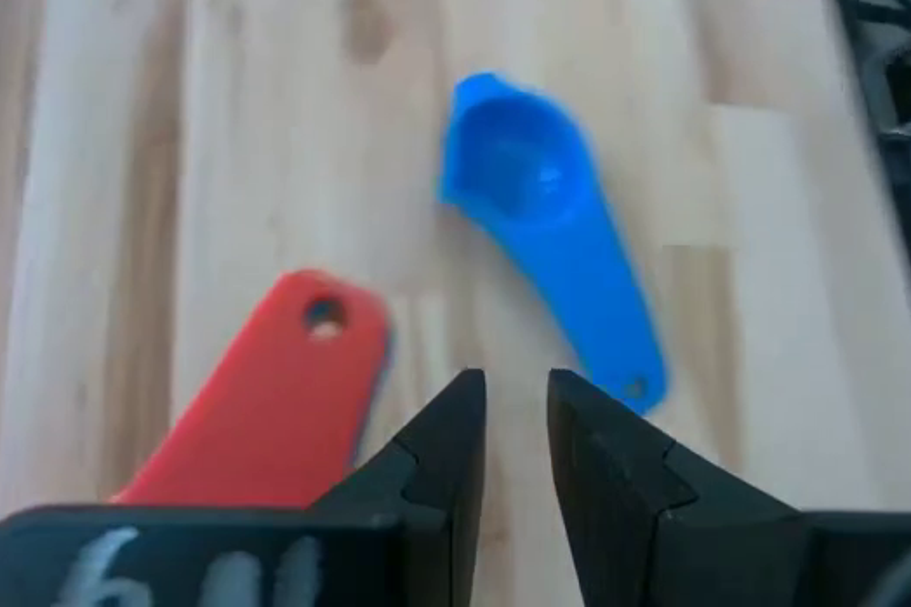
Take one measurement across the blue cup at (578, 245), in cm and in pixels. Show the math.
Real span ≈ 11.7 cm
Opposite edges: (454, 94), (660, 345)
Span in pixels = √((660 - 454)² + (345 - 94)²) = 325 px
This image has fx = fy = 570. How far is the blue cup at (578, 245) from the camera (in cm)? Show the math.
Depth = focal length · real span / span in pixels = 570 · 11.7 / 325 = 20.5 cm
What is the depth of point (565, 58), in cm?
24.4
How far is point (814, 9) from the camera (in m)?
0.30
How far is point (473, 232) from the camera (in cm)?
21.1
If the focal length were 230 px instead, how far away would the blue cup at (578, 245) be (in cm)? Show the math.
Depth = focal length · real span / span in pixels = 230 · 11.7 / 325 = 8.3 cm
